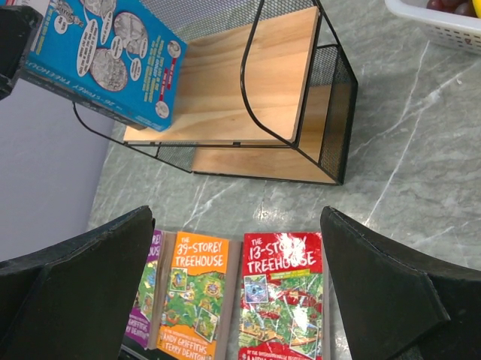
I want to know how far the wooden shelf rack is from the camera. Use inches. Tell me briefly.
The wooden shelf rack is at a depth of 12.2 in.

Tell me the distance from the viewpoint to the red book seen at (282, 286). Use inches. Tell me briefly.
The red book seen at (282, 286) lies at roughly 16.0 in from the camera.

